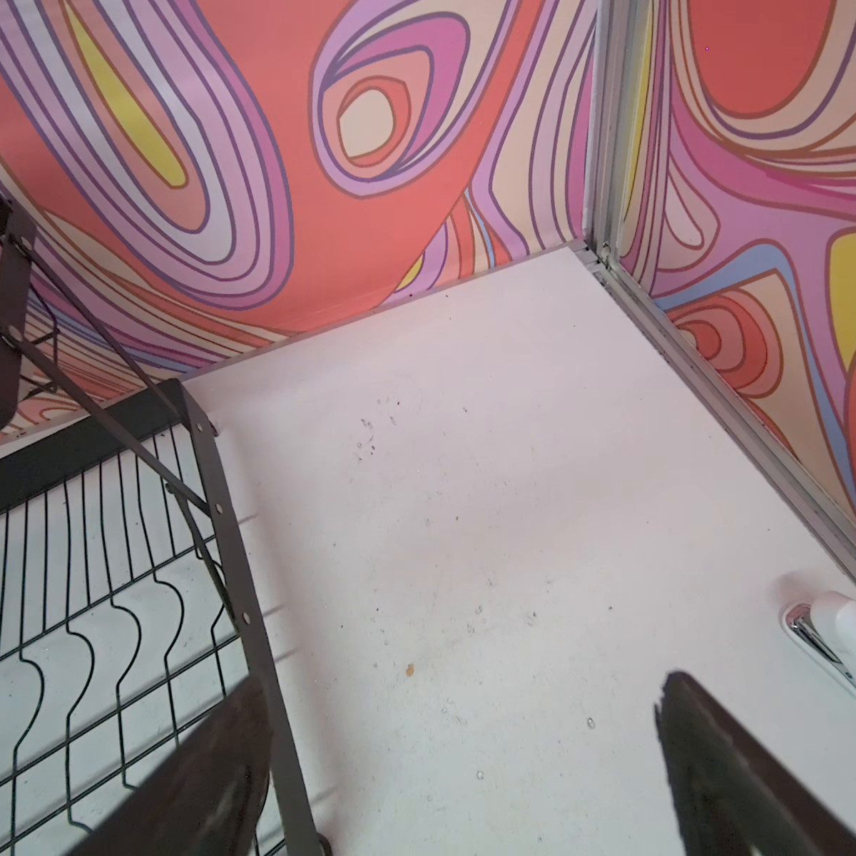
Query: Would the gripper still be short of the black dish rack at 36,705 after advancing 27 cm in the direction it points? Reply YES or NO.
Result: NO.
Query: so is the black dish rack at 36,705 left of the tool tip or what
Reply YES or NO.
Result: YES.
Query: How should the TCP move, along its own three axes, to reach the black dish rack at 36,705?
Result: Left: 29.9 cm; down: 23.4 cm; forward: 16.4 cm.
